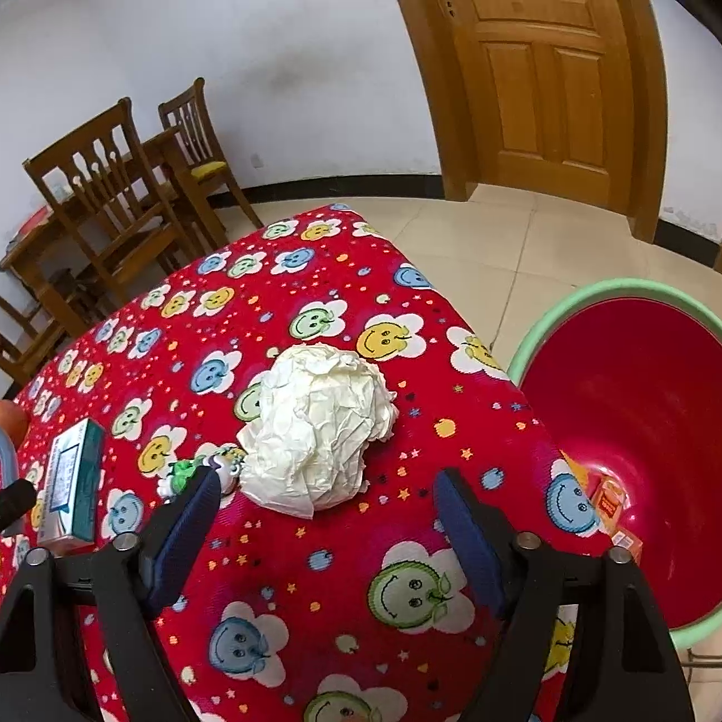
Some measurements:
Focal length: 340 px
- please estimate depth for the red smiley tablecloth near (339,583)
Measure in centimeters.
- About 11.3 cm
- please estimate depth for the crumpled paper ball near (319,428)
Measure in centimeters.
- About 11.1 cm
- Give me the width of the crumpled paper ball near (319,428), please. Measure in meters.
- About 0.043 m
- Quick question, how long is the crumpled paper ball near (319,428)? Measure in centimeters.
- About 6.3 cm
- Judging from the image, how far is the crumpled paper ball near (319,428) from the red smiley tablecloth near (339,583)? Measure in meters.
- About 0.061 m
